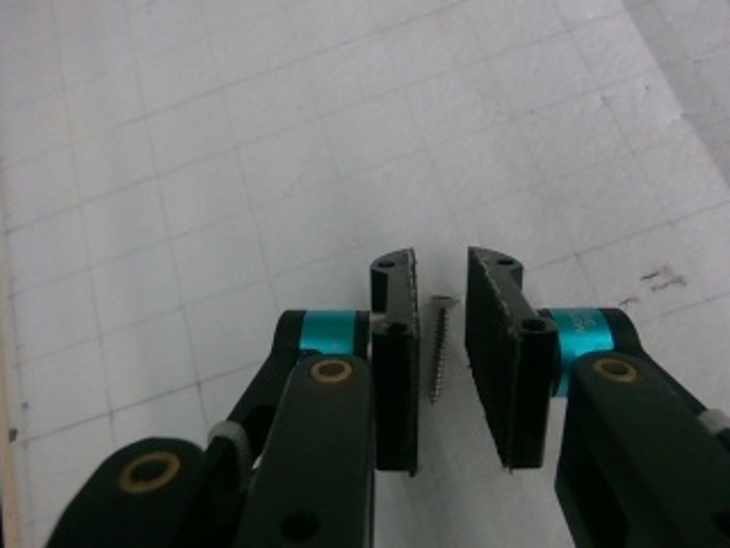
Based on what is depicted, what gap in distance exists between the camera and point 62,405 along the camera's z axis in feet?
0.418

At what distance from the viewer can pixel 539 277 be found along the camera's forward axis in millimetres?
115

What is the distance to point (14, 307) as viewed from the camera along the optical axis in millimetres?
137

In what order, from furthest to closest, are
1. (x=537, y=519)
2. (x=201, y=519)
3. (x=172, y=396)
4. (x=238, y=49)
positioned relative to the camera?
(x=238, y=49) → (x=172, y=396) → (x=537, y=519) → (x=201, y=519)

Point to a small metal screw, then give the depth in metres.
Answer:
(439, 348), 0.113 metres

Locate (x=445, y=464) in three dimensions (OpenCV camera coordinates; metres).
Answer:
(0.018, 0.042, 0.108)

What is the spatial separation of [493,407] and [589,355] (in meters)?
0.020

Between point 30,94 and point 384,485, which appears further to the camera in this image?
point 30,94

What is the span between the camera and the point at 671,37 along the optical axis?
0.124 metres

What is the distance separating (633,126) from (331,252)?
0.267 ft

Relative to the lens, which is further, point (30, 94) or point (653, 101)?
point (30, 94)

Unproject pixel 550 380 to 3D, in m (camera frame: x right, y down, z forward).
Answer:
(0.028, 0.016, 0.072)

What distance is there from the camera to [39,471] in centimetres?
12.4

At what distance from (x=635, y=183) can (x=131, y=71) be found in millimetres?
145

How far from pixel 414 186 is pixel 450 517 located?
7.8cm

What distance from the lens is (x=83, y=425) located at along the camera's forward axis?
0.125 metres

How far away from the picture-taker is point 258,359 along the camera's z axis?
0.121 meters

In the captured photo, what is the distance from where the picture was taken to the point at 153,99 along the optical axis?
5.79 inches
